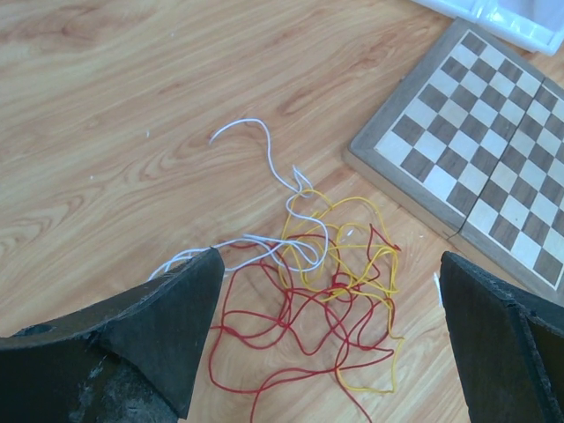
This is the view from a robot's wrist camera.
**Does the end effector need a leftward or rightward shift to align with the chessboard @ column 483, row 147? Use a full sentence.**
The lateral correction needed for the chessboard @ column 483, row 147 is to the right.

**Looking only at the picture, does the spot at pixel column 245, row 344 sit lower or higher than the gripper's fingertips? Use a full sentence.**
In the picture, the spot at pixel column 245, row 344 appears lower than the gripper's fingertips.

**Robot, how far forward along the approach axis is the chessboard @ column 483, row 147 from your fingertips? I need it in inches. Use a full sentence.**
Looking down the gripper's axis, the fingertips are behind the chessboard @ column 483, row 147 by 10.0 in.

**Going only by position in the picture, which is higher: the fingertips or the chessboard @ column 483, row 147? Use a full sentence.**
The chessboard @ column 483, row 147 is higher in the picture.

